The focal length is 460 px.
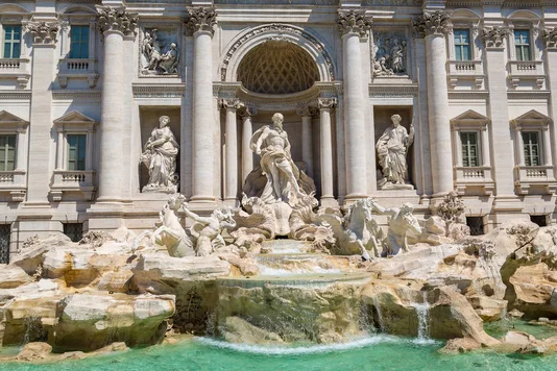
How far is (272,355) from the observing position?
9998 mm

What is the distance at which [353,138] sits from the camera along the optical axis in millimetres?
19275

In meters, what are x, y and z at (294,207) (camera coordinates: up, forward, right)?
(-0.90, 18.28, 0.65)

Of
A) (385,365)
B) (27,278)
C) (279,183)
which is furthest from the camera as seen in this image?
(279,183)

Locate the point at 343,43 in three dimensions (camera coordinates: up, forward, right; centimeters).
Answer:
(622, 1990, 285)

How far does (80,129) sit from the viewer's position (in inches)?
776

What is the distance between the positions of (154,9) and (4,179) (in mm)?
9645

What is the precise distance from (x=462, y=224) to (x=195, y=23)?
45.0ft

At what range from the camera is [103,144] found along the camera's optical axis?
1868cm

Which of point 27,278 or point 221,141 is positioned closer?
point 27,278

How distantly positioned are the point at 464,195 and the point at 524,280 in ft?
16.6

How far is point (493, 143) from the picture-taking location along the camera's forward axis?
20.2 meters

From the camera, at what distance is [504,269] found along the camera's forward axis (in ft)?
45.8

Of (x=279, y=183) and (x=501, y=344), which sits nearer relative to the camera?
(x=501, y=344)

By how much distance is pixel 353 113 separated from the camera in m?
19.4

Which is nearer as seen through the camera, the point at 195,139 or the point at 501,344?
the point at 501,344

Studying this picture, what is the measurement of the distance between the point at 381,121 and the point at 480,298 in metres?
10.5

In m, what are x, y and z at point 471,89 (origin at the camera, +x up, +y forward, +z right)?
(4.38, 20.63, 8.79)

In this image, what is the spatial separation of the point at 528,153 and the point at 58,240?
1968 centimetres

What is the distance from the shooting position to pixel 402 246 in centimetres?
1495

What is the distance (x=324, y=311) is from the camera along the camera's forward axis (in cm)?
1103

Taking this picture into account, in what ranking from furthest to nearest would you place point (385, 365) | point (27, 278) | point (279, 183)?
point (279, 183) > point (27, 278) > point (385, 365)

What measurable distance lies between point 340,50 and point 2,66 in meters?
14.8
